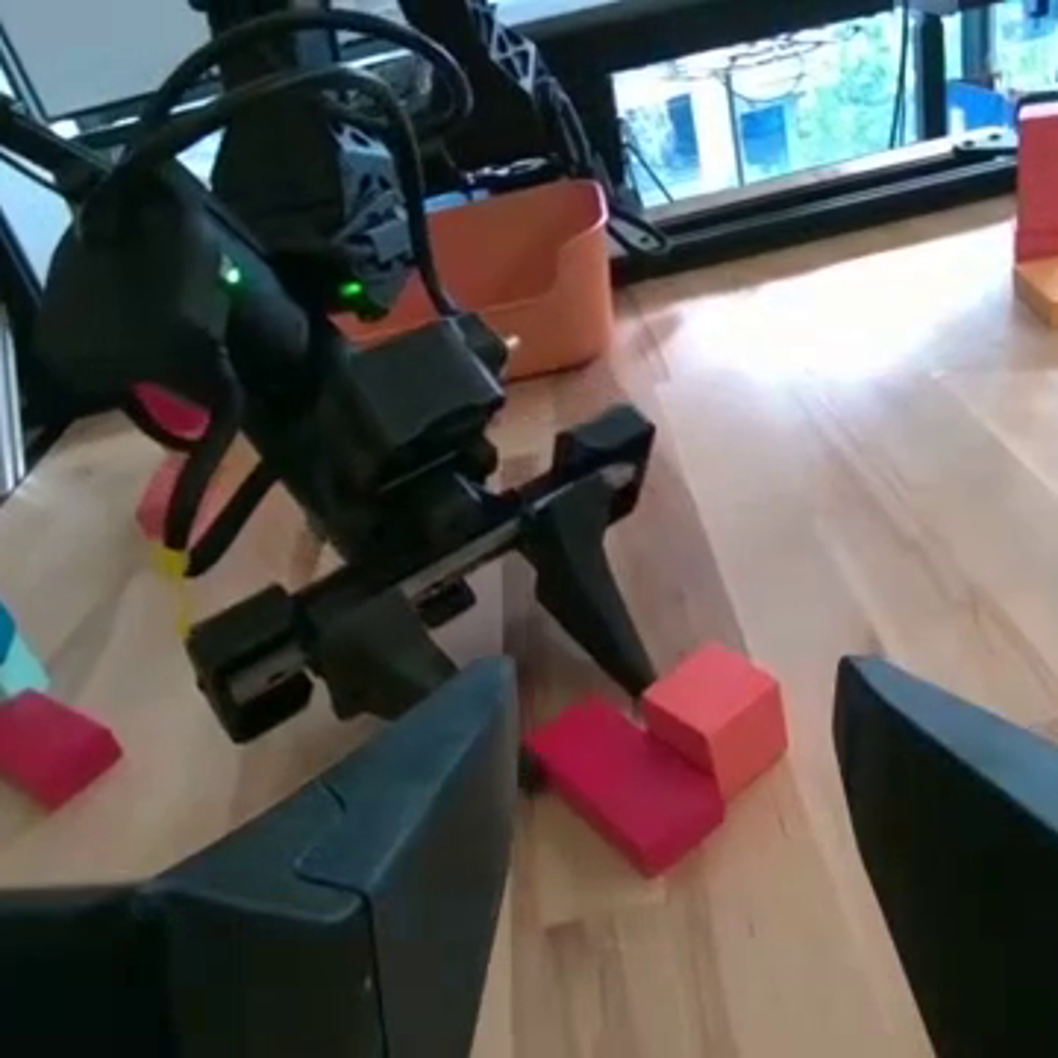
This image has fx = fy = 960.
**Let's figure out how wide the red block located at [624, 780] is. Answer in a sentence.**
The width of the red block located at [624, 780] is 3.0cm.

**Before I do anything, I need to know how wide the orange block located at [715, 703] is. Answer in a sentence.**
To grasp the orange block located at [715, 703], the gripper must open about 4.0cm.

